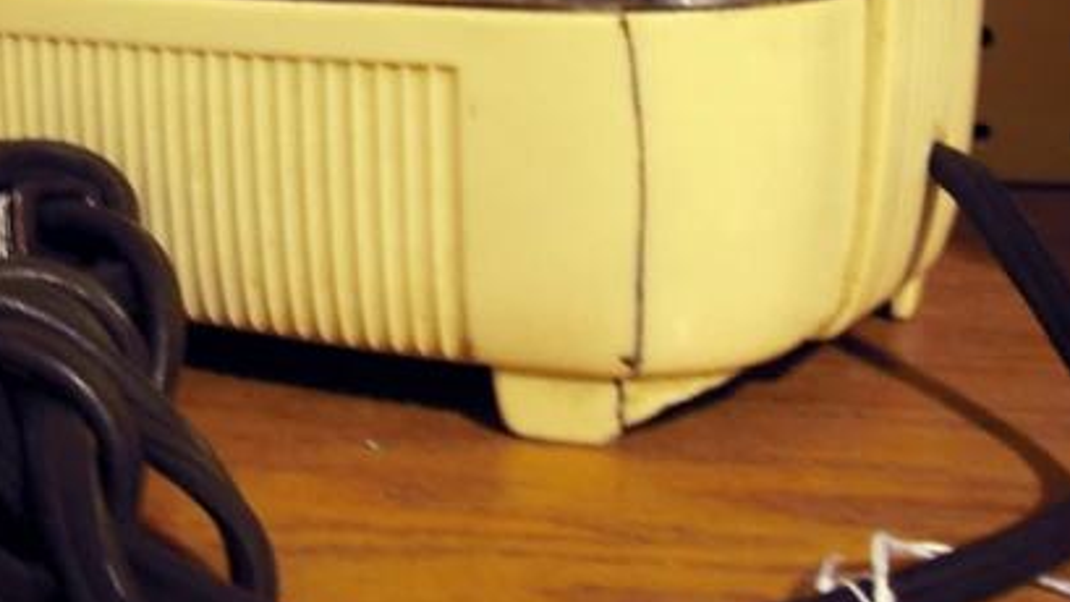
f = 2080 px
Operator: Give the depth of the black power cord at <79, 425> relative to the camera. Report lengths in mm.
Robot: 334 mm
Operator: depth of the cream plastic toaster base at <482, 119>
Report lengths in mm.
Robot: 400 mm
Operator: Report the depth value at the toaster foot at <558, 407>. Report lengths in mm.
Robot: 421 mm
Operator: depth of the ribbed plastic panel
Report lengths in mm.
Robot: 434 mm
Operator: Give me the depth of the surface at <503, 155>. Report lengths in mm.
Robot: 400 mm
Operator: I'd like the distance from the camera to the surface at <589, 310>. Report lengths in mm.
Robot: 403 mm
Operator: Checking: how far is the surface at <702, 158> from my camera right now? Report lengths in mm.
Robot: 393 mm
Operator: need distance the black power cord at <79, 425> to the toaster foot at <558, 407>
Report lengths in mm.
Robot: 123 mm
